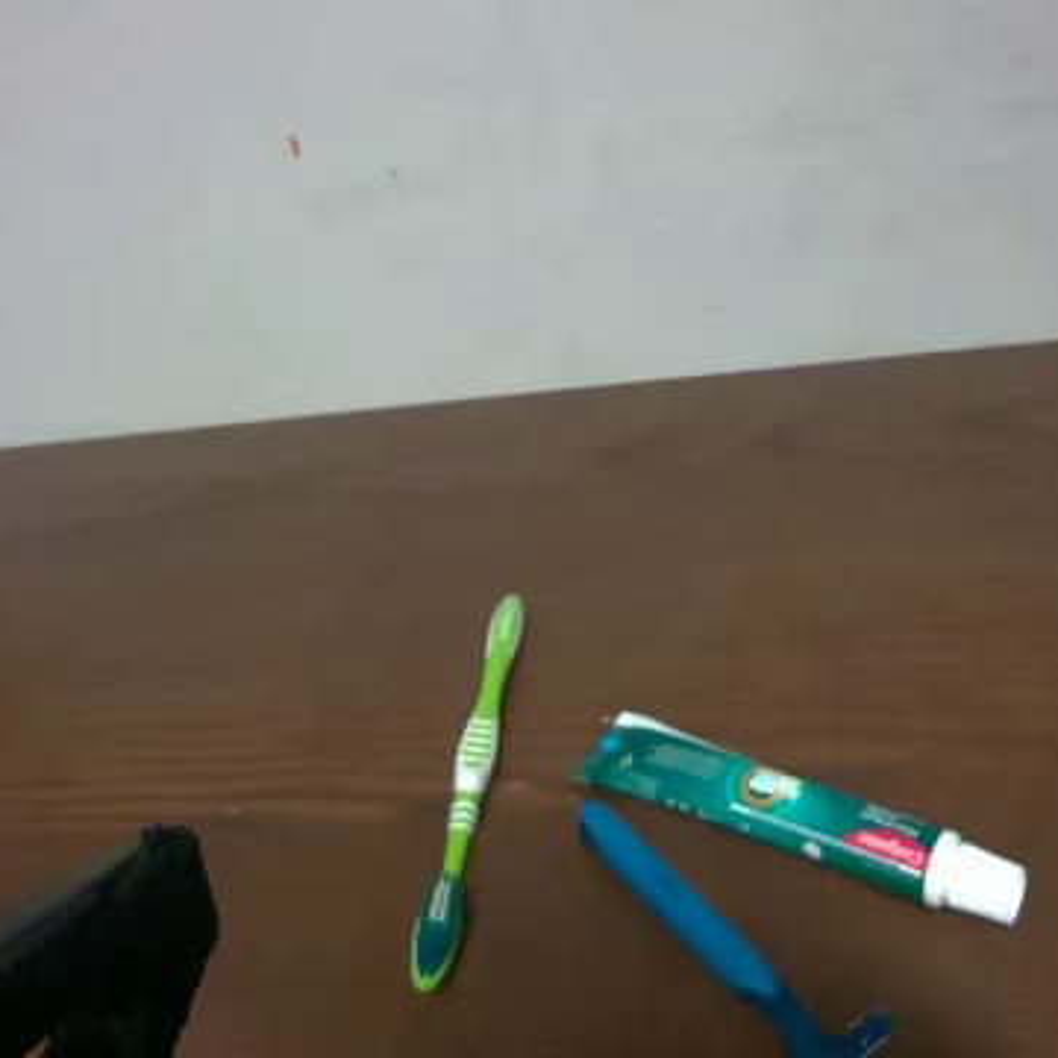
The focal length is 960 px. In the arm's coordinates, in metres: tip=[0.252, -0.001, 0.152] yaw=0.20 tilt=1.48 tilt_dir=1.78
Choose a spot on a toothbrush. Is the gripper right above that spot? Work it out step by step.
Toothbrush: pixel (439, 924)
Where the gripper would land: below the image
Gap right in the image ~ -0.070 m
Gap up in the image ~ 0.111 m
Image right, in the arm's axes = (cos(yaw), sin(yaw)) = (cos(0.20), sin(0.20)) = (0.980, 0.199)
Image up, in the arm's axes = (-sin(yaw), cos(yaw)) = (-0.199, 0.980)
Move = gap right * image right + gap up * image up = -0.070 * (0.980, 0.199) + 0.111 * (-0.199, 0.980) = (-0.091, 0.095) m
Target = tip + move = (0.252, -0.001) + (-0.091, 0.095) = (0.161, 0.094) m
Distance to move = sqrt((-0.091)**2 + 0.095**2) = 0.132 m
Lined up (within 0.02 m)? 0.132 >= 0.02, so no
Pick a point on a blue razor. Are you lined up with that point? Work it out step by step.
Blue razor: pixel (662, 886)
Where the gripper would land: below the image
Gap right in the image ~ -0.005 m
Gap up in the image ~ 0.115 m
Image right, in the arm's axes = (cos(yaw), sin(yaw)) = (cos(0.20), sin(0.20)) = (0.980, 0.199)
Image up, in the arm's axes = (-sin(yaw), cos(yaw)) = (-0.199, 0.980)
Move = gap right * image right + gap up * image up = -0.005 * (0.980, 0.199) + 0.115 * (-0.199, 0.980) = (-0.028, 0.112) m
Target = tip + move = (0.252, -0.001) + (-0.028, 0.112) = (0.224, 0.111) m
Distance to move = sqrt((-0.028)**2 + 0.112**2) = 0.115 m
Lined up (within 0.02 m)? 0.115 >= 0.02, so no
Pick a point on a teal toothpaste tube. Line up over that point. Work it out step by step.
Teal toothpaste tube: pixel (653, 762)
Where the gripper would land: below the image
Gap right in the image ~ -0.007 m
Gap up in the image ~ 0.166 m
Image right, in the arm's axes = (cos(yaw), sin(yaw)) = (cos(0.20), sin(0.20)) = (0.980, 0.199)
Image up, in the arm's axes = (-sin(yaw), cos(yaw)) = (-0.199, 0.980)
Move = gap right * image right + gap up * image up = -0.007 * (0.980, 0.199) + 0.166 * (-0.199, 0.980) = (-0.040, 0.161) m
Target = tip + move = (0.252, -0.001) + (-0.040, 0.161) = (0.212, 0.160) m
Distance to move = sqrt((-0.040)**2 + 0.161**2) = 0.166 m
Already lined up (within 0.02 m)? 0.166 >= 0.02, so no
